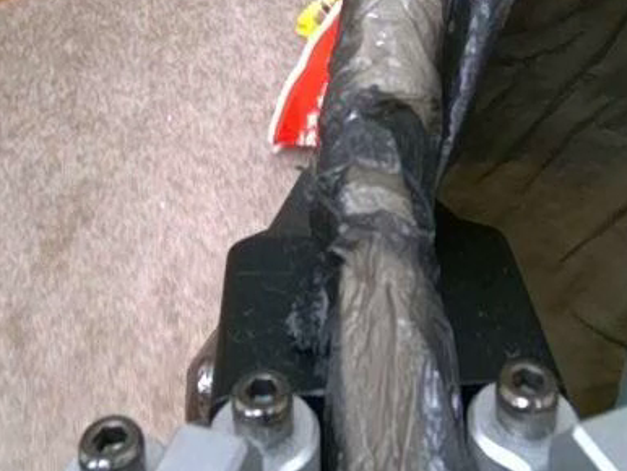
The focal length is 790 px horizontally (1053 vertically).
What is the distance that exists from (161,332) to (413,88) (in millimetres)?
477

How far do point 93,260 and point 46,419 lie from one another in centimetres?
10.4

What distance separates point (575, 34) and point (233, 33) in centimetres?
56.3

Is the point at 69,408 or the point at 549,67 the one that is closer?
the point at 549,67

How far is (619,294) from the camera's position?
0.229 meters

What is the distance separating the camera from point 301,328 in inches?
4.49

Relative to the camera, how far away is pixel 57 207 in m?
0.655

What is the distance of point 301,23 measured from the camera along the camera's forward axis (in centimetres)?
71.1

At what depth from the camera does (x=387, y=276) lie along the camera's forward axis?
10.7 centimetres

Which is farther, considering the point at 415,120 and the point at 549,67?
the point at 549,67

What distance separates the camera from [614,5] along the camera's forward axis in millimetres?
194

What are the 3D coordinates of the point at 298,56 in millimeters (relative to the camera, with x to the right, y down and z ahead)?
(-13, -119, 701)

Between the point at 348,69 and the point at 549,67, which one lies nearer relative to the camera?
the point at 348,69

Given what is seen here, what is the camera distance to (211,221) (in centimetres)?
61.8

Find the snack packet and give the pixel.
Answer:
(307, 80)

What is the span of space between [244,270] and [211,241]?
0.489 metres

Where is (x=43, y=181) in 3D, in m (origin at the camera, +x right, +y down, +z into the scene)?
(-0.230, -0.035, 0.673)

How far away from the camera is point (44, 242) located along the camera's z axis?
636 millimetres
